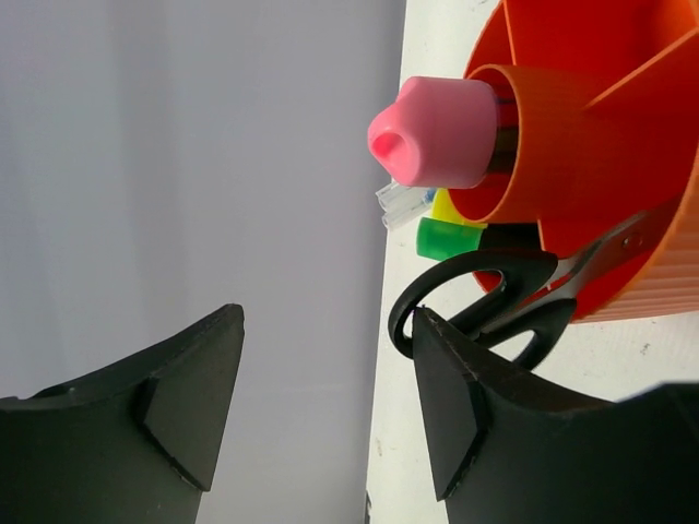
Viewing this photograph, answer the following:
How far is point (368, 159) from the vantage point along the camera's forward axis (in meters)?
0.658

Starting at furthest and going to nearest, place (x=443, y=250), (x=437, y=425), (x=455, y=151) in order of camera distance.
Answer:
(x=443, y=250), (x=455, y=151), (x=437, y=425)

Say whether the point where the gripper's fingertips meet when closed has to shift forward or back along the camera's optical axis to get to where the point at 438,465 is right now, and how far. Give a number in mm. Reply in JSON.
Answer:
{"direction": "back", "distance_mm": 40}

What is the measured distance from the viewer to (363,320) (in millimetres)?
751

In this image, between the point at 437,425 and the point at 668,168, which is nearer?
the point at 437,425

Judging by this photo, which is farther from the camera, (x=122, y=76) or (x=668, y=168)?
(x=122, y=76)

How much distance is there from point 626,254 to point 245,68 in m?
0.551

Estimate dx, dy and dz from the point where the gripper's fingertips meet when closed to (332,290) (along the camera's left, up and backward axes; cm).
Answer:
(0.9, -2.5, -57.1)

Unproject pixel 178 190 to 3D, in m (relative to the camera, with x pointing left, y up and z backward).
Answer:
(0.235, 0.109, -0.617)

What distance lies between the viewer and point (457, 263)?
0.465 feet

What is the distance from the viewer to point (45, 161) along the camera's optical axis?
0.568 metres

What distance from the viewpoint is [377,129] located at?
16.3 centimetres

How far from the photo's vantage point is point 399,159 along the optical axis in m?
0.165

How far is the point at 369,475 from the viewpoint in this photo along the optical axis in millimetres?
819

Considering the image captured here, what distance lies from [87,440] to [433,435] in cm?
8.4

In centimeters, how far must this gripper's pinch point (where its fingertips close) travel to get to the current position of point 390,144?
6.9

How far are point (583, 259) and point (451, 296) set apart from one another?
30.6 cm

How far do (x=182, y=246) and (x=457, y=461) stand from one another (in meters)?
0.619

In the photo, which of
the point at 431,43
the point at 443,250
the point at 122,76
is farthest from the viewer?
the point at 122,76

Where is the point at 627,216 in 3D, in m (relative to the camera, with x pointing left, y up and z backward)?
(-0.114, 0.020, -0.169)

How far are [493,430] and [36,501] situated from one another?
0.219 ft

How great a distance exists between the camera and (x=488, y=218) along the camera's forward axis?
0.170 metres

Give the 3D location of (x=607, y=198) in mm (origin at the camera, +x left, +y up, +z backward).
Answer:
(-102, 26, -162)

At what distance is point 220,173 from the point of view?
0.620m

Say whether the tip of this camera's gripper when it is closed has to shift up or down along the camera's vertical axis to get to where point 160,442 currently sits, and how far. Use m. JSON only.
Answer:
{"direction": "down", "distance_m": 0.019}

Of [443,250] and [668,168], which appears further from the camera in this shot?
[443,250]

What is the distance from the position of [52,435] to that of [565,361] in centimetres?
31.2
